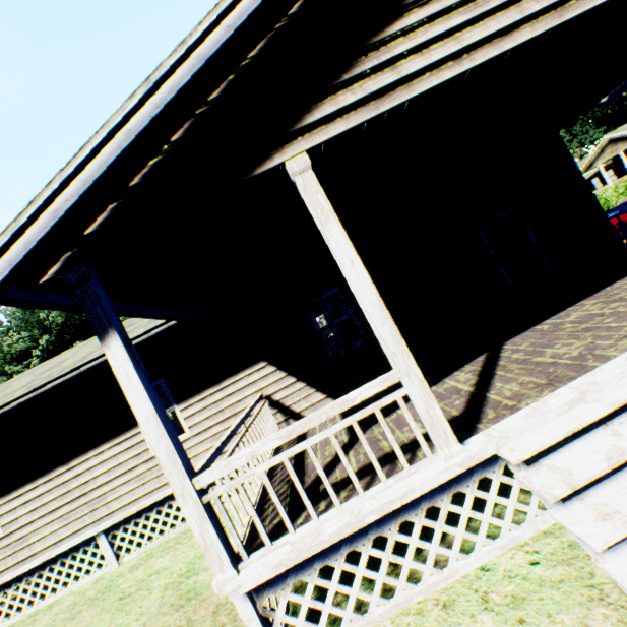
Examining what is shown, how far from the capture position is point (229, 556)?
3.16 meters

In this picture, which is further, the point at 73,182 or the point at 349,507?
the point at 349,507

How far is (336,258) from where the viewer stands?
3.40m

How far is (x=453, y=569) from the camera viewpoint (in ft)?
10.5

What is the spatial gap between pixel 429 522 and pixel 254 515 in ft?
5.77

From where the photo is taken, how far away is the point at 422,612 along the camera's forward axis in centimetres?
305

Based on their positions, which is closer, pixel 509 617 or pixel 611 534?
pixel 611 534

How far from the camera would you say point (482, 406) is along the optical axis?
13.3 ft

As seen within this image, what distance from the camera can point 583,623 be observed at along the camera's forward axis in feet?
7.75

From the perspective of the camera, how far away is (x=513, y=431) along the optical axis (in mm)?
3116

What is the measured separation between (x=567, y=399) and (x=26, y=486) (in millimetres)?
11163

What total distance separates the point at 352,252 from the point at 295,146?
1.25 m

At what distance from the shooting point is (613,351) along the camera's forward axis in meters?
3.75

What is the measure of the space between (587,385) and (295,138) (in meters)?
3.86

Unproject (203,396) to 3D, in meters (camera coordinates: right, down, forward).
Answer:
(-2.73, 2.08, 8.14)

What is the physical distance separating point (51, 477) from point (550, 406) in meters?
10.5

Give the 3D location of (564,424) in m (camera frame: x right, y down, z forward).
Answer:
(2.32, 1.02, 2.97)

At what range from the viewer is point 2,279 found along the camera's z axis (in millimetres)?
2765

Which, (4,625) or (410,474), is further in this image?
(4,625)

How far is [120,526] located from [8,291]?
7712 mm

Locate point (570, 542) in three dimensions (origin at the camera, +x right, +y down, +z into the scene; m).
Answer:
(2.37, 2.11, 2.97)

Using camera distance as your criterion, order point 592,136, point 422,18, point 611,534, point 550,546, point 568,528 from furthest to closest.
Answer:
point 592,136 > point 422,18 > point 550,546 > point 568,528 > point 611,534

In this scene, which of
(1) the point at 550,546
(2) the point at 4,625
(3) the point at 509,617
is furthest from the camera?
(2) the point at 4,625
